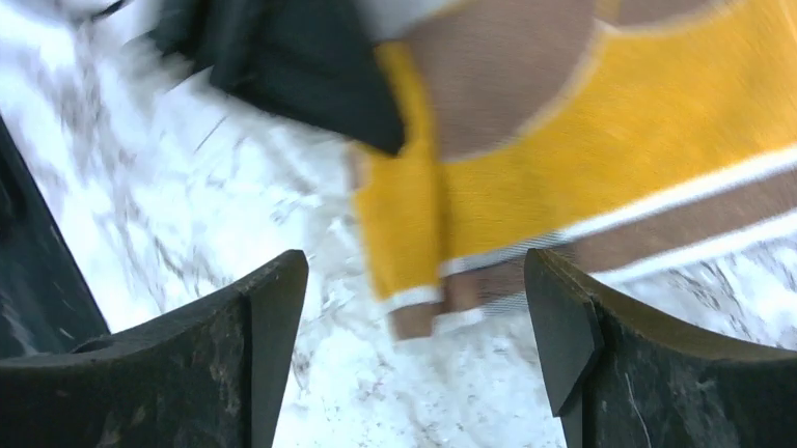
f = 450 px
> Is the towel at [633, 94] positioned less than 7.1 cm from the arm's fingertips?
No.
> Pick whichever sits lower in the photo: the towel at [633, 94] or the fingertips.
The fingertips.
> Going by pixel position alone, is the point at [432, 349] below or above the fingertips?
Below.
